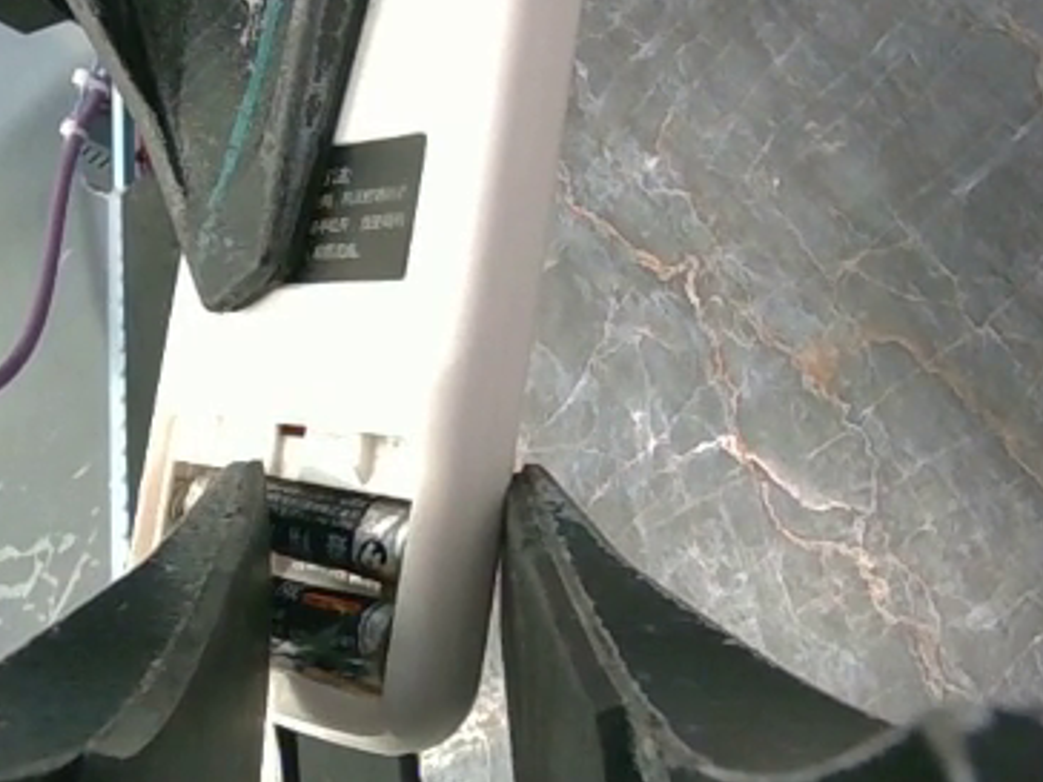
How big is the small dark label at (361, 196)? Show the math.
Real span: about 1.5 cm
Edges: (349, 278), (370, 145)
Span in the image = sqrt((370 - 349)^2 + (278 - 145)^2) = 135 px
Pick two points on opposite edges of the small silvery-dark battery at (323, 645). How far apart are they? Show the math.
Real span: about 1.0 cm
Edges: (317, 677), (336, 588)
Span in the image = sqrt((336 - 317)^2 + (677 - 588)^2) = 91 px
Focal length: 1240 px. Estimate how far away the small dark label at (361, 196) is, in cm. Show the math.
Depth = focal length * real span / span in the image = 1240 * 1.5 / 135 = 13.8 cm
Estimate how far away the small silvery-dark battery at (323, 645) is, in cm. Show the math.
Depth = focal length * real span / span in the image = 1240 * 1.0 / 91 = 13.6 cm
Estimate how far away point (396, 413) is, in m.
0.133
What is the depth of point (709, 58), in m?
0.326
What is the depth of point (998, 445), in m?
0.247
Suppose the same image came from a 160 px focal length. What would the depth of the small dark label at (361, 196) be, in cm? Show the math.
Depth = focal length * real span / span in the image = 160 * 1.5 / 135 = 1.8 cm
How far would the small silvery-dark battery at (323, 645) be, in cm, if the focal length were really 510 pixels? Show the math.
Depth = focal length * real span / span in the image = 510 * 1.0 / 91 = 5.6 cm
